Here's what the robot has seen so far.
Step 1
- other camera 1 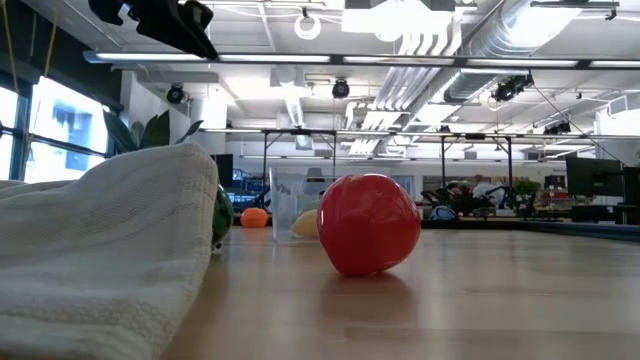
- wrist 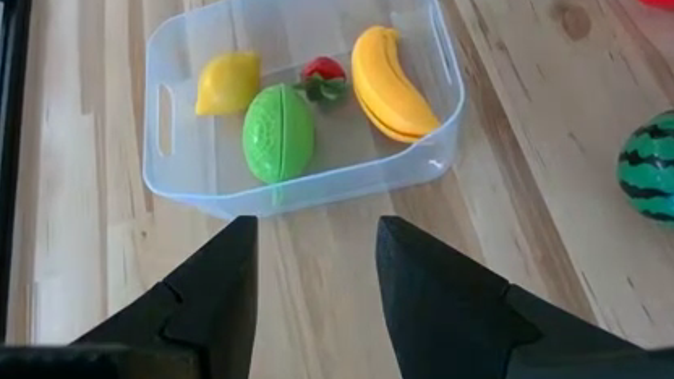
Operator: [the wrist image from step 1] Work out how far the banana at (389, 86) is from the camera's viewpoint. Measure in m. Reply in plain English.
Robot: Its depth is about 0.336m.
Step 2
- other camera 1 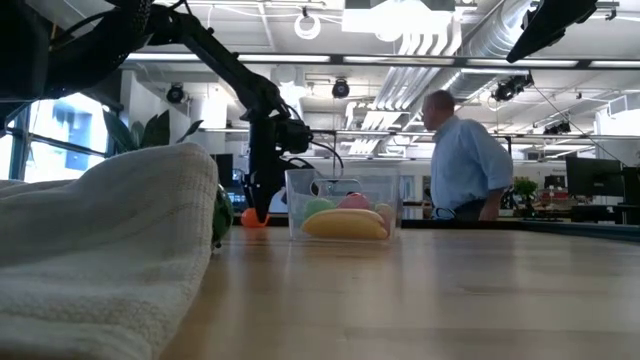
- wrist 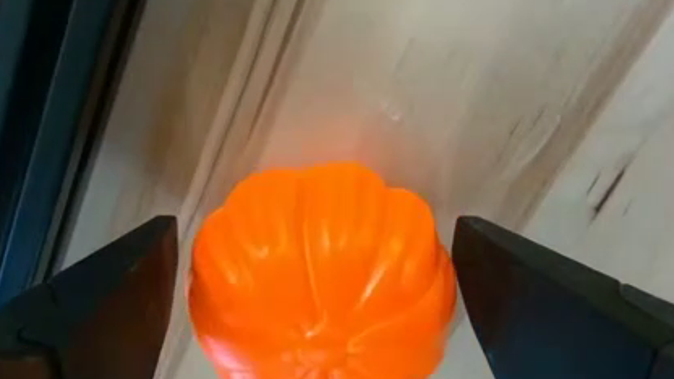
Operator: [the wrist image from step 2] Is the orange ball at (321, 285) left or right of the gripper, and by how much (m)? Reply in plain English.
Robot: It's 0.003m left.
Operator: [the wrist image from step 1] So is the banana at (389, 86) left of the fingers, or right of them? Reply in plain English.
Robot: Going by the photo, right.
